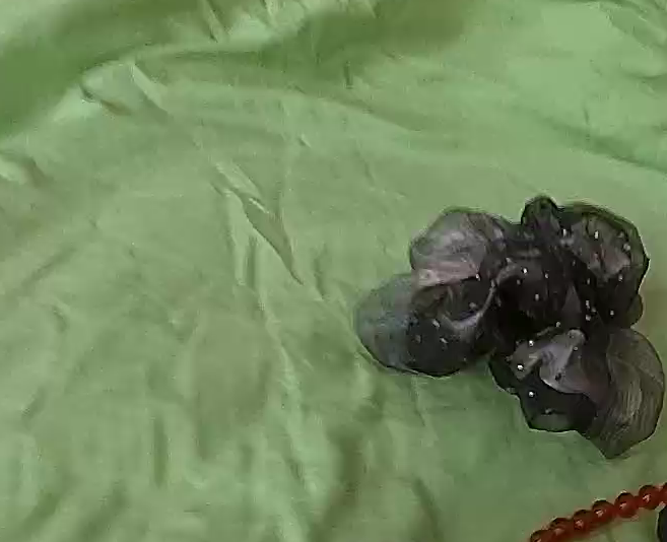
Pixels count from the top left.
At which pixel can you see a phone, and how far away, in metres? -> This photo doesn't show any phone.
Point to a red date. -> There isn't a red date in this view.
Find a green bedsheet. Give the pixel, then the depth in metres. -> (26,216), 0.283 m
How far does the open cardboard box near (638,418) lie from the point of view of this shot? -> I can't find the open cardboard box in this picture.
